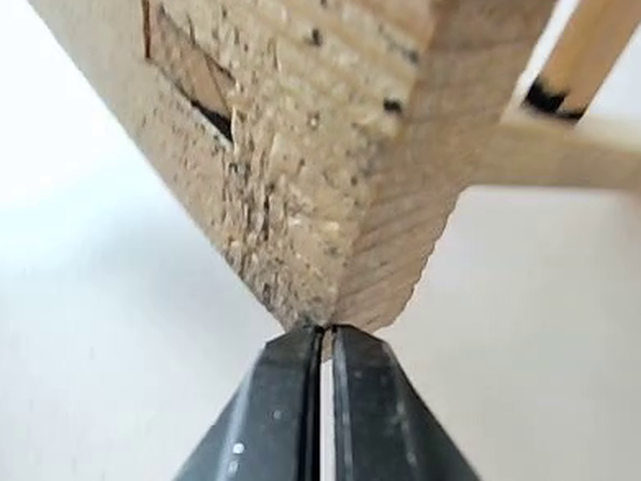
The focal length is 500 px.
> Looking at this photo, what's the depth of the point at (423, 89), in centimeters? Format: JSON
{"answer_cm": 7.1}
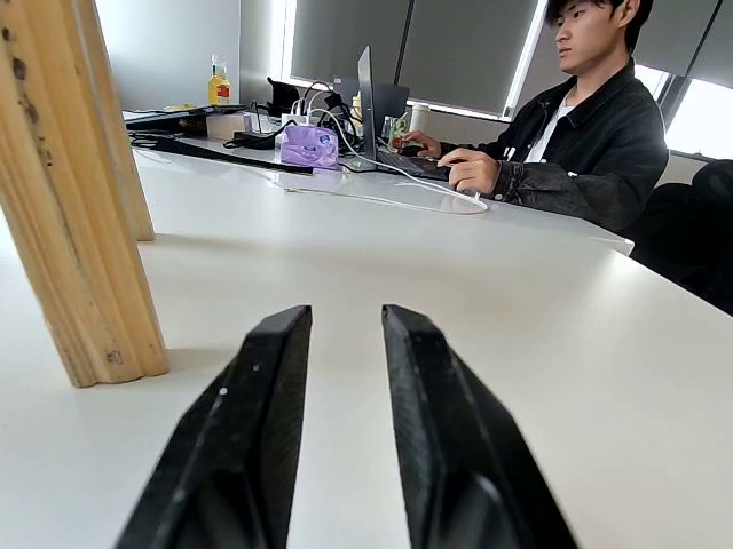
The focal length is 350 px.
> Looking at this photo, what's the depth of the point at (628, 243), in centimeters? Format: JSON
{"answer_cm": 54.0}
